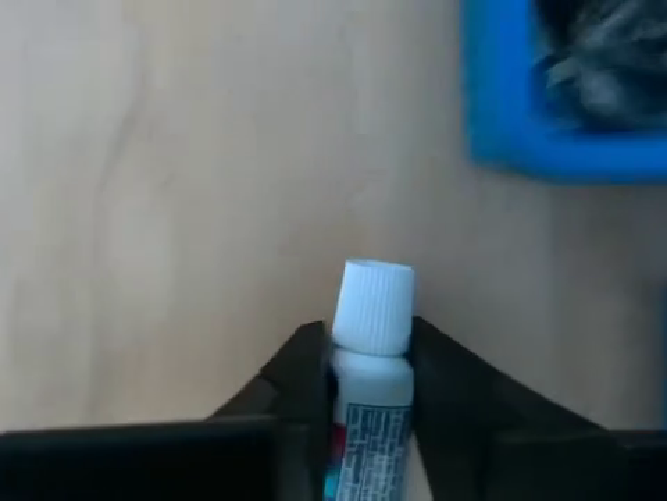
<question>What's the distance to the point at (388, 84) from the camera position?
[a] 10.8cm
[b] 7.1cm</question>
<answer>a</answer>
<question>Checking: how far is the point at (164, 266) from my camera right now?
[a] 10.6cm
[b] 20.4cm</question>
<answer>a</answer>
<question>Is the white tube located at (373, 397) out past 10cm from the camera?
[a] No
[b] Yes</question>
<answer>a</answer>
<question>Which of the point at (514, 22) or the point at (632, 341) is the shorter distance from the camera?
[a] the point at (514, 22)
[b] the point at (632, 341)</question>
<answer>a</answer>
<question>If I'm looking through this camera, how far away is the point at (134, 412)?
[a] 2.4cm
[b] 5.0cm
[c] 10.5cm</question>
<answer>c</answer>
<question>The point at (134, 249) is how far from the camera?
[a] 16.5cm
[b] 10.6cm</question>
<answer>b</answer>
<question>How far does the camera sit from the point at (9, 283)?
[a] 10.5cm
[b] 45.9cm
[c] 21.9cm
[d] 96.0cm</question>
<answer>a</answer>
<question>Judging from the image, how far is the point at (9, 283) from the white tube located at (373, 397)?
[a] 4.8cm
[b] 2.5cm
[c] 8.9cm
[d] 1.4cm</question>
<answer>c</answer>
